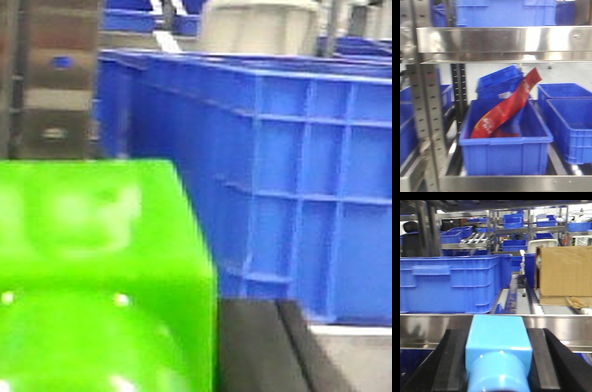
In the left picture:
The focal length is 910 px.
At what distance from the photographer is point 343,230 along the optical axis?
1.943 ft

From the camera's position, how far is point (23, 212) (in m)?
0.098

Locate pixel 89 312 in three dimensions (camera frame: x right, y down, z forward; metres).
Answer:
(-0.010, 0.011, 0.087)

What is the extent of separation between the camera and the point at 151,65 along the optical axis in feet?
2.767

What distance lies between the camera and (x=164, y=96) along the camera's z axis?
79.6 centimetres

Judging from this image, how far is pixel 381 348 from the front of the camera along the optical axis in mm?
585

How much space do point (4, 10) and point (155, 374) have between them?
20.20 inches

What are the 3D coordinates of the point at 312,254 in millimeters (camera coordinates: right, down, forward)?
(70, 35, 591)

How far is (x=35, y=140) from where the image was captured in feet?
1.963

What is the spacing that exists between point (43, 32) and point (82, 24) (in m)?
0.026

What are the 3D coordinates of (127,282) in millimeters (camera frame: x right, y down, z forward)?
(-7, 8, 90)

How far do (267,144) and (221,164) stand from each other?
6.7cm

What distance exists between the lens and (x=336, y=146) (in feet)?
1.898

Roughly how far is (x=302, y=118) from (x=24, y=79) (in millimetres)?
178

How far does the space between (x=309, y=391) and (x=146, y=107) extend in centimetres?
78.6

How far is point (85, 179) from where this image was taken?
0.348 ft

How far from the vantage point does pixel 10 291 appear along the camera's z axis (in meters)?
0.088
